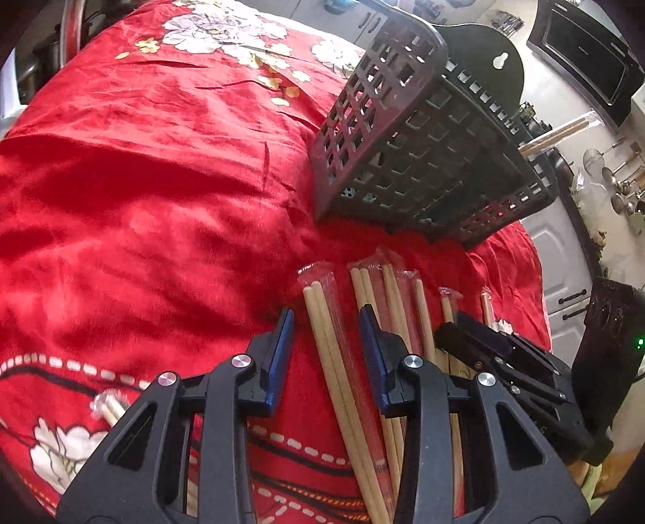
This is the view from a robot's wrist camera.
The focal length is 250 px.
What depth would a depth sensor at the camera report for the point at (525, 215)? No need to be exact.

16 cm

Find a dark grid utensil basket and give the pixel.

(419, 157)

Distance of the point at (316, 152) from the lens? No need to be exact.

16 cm

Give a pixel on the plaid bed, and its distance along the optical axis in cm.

This photo doesn't show any plaid bed.

